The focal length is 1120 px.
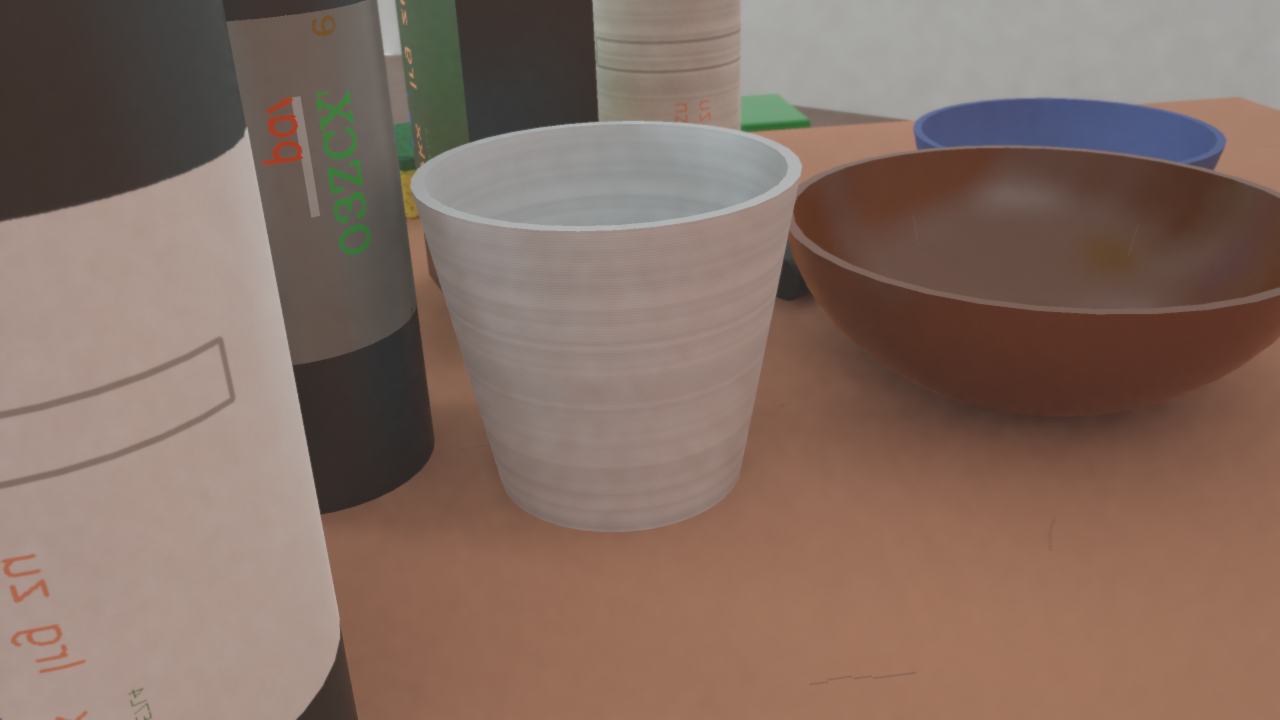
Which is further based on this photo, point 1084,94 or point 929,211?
point 1084,94

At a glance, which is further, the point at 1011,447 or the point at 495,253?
the point at 1011,447

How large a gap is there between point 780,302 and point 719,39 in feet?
0.541

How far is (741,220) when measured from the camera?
22.3 cm

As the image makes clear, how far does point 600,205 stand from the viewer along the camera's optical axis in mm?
294

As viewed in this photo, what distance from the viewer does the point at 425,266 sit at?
0.421 m

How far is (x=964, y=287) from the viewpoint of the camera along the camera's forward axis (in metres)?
0.363

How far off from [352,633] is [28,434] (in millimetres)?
124

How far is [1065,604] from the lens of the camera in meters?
0.229

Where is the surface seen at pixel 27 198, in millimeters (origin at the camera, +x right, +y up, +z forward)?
(-58, 15, 106)

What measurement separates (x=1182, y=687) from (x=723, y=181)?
151mm

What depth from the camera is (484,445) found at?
29.6 cm

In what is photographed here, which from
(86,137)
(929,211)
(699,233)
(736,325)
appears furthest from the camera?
(929,211)

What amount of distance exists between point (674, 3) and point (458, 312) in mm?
275

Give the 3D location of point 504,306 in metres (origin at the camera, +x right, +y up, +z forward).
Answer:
(-0.028, 0.011, 0.229)

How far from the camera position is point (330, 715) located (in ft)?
0.522

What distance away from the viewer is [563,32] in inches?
12.29

